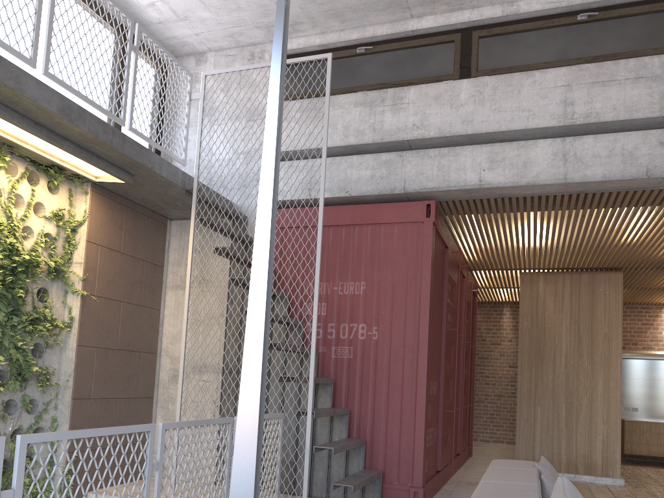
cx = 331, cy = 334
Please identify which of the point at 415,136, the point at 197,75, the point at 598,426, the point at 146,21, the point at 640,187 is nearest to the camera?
the point at 640,187

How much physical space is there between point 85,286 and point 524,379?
21.4 feet

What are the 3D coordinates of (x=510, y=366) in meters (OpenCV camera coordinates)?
(4.03, 0.71, 12.82)

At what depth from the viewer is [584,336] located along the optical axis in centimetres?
871

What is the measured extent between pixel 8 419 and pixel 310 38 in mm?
4980

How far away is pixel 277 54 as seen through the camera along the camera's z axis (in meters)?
2.01

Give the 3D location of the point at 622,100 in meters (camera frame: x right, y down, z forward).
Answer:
(2.66, -2.14, 5.19)

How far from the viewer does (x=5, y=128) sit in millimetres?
4340

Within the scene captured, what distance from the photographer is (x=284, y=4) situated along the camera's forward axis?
6.66 feet

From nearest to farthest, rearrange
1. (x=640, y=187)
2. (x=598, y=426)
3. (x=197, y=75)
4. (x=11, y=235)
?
(x=11, y=235) → (x=640, y=187) → (x=197, y=75) → (x=598, y=426)

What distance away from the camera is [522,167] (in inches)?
214

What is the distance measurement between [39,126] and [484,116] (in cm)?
397

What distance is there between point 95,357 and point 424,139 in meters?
3.96

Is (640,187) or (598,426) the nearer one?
(640,187)

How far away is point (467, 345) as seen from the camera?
892 cm

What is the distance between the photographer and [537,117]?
5433 millimetres

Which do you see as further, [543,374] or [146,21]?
[543,374]

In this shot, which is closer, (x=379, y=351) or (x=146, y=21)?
(x=379, y=351)

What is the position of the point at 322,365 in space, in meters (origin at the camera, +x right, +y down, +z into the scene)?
(-0.10, 0.33, 6.05)

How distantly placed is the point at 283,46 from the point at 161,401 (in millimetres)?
5134

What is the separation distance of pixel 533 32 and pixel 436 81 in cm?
101

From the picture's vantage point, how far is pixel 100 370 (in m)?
5.66

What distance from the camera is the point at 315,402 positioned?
19.3ft
